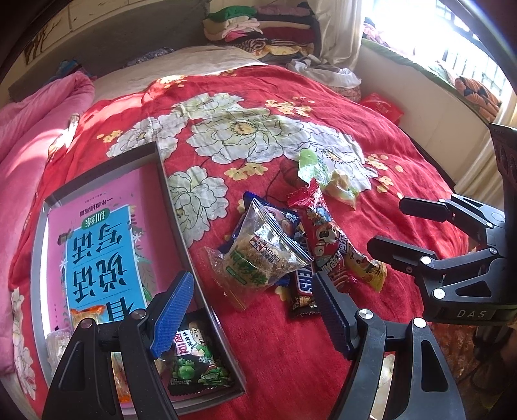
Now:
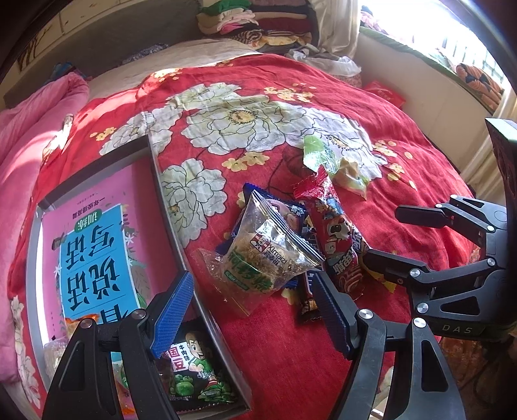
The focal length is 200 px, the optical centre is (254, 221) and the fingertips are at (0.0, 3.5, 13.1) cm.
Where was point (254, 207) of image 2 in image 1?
[253, 213]
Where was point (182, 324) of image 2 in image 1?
[185, 316]
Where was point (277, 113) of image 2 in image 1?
[276, 127]
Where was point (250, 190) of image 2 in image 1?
[250, 198]
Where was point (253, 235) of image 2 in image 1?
[252, 236]
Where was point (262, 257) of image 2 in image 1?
[259, 255]
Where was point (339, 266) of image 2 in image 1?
[327, 267]
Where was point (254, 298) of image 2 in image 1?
[250, 293]
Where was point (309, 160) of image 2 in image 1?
[303, 173]
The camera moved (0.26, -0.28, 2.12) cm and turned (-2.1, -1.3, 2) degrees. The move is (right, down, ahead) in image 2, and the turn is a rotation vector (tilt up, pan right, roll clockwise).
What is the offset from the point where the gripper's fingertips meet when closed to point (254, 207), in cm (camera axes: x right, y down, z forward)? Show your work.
Match in image 1: (253, 213)
Lens distortion: small
With the camera's turn undone = (253, 213) rotated by (2.1, 1.3, -2) degrees = (257, 206)
Parallax in x = 257 − 254 = 3 px, too small to triangulate
Estimated depth ≈ 12.2 cm
Right of the camera = (x − centre x) × depth ÷ focal length = (254 − 254) × 12.2 ÷ 200 = 0.0 cm
Down from the camera = (y − centre y) × depth ÷ focal length = (207 − 221) × 12.2 ÷ 200 = -0.9 cm
Offset = (right, down, depth) − fingertips = (0.0, -0.9, 12.2) − (0.0, 3.5, 13.1) = (0.0, -4.4, -0.9) cm
Between the fingers? no
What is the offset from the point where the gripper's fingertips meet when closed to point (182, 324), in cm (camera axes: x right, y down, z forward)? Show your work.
Match in image 1: (185, 316)
Lens distortion: too large to triangulate
Estimated depth ≈ 12.2 cm
Right of the camera ≈ -5.2 cm
Down from the camera ≈ 7.4 cm
Offset = (right, down, depth) − fingertips = (-5.2, 7.4, 12.2) − (0.0, 3.5, 13.1) = (-5.2, 3.9, -0.9) cm
Between the fingers? no
